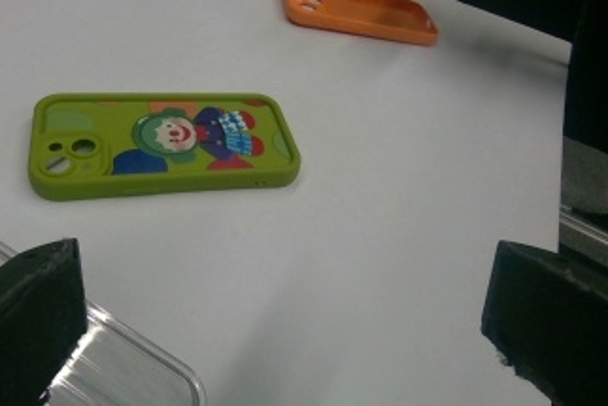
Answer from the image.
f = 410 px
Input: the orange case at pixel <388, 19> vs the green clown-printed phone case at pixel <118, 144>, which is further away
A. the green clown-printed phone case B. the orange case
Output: B. the orange case
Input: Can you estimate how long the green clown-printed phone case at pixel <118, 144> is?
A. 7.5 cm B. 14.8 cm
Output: B. 14.8 cm
